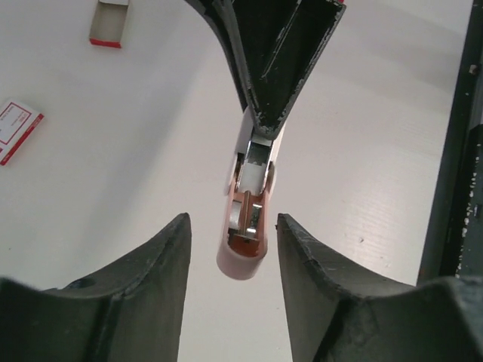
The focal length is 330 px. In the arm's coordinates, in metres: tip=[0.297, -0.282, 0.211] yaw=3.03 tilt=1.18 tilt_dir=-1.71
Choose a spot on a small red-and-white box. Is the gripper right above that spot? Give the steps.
Small red-and-white box: pixel (3, 135)
Spot straight below the gripper: (231, 227)
Error right in the image ≈ -0.234 m
Error up in the image ≈ 0.125 m
Image right, in the arm's axes = (cos(yaw), sin(yaw)) = (cos(3.03), sin(3.03)) = (-0.994, 0.111)
Image up, in the arm's axes = (-sin(yaw), cos(yaw)) = (-0.111, -0.994)
Move = error right * image right + error up * image up = -0.234 * (-0.994, 0.111) + 0.125 * (-0.111, -0.994) = (0.219, -0.150) m
Goal = tip + move = (0.297, -0.282) + (0.219, -0.150) = (0.516, -0.432) m
Length of the move = sqrt(0.219^2 + (-0.150)^2) = 0.265 m
Lined up (within 0.02 m)? 0.265 >= 0.02, so no
